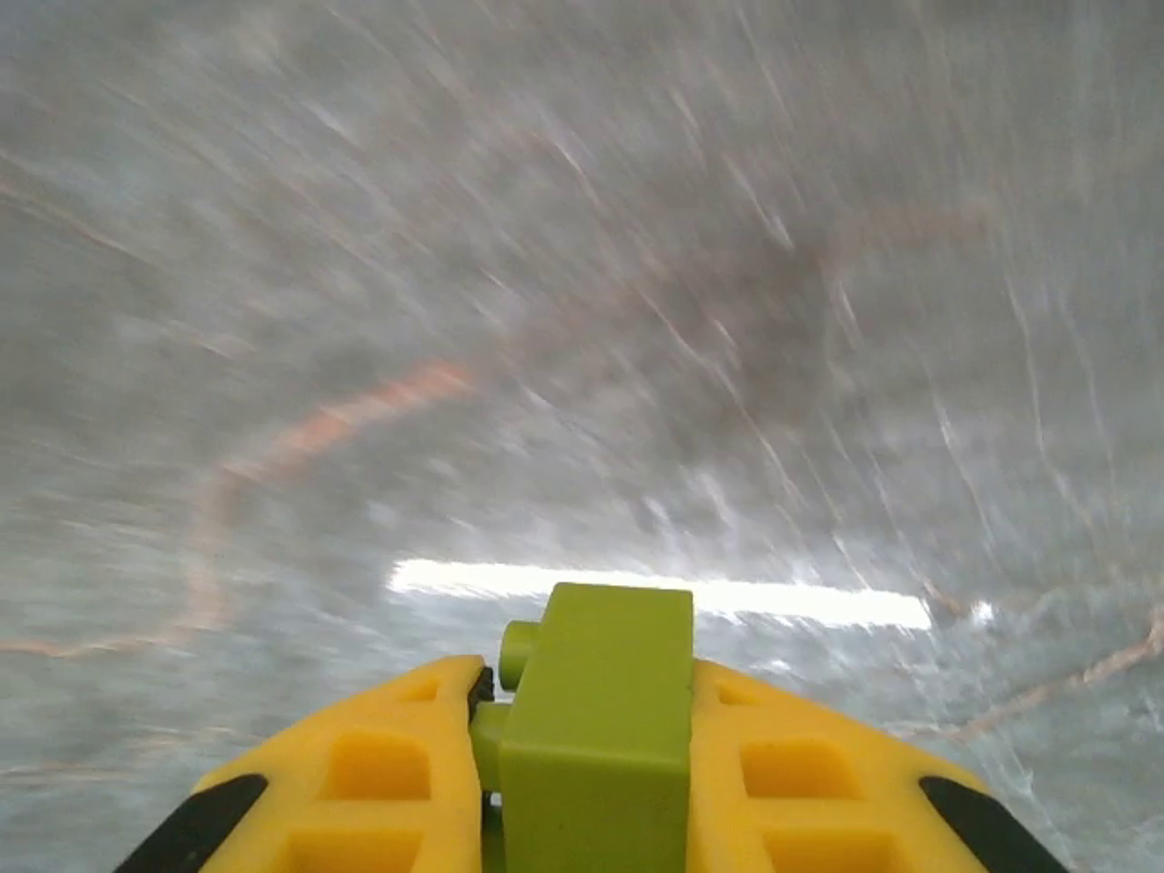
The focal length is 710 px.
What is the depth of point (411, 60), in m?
0.15
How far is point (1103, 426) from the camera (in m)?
0.14
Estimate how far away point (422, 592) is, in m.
0.18
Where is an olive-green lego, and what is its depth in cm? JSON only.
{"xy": [597, 719], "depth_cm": 7.3}
